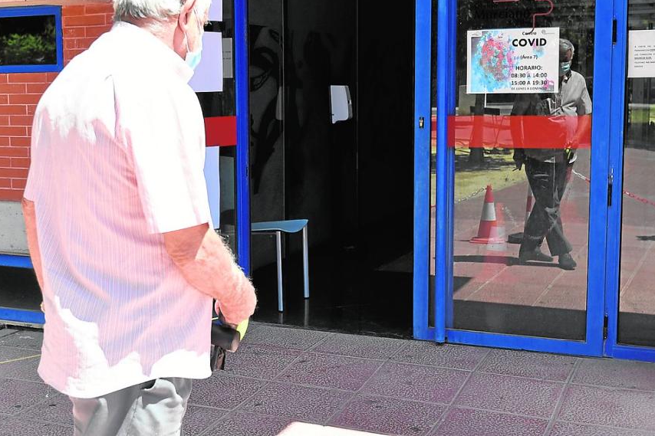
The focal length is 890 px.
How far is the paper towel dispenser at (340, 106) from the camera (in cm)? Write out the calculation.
Edge pixels: (339, 84), (341, 121)
Actual span ≈ 38.0 cm
Apparent span = √((341 − 339)² + (121 − 84)²) = 37 px
Distance = focal length × actual span / apparent span = 890 × 38.0 / 37 = 914.1 cm
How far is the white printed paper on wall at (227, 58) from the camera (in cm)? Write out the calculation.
Edge pixels: (227, 37), (228, 78)
Actual span ≈ 27.4 cm
Apparent span = √((228 − 227)² + (78 − 37)²) = 41 px
Distance = focal length × actual span / apparent span = 890 × 27.4 / 41 = 594.8 cm
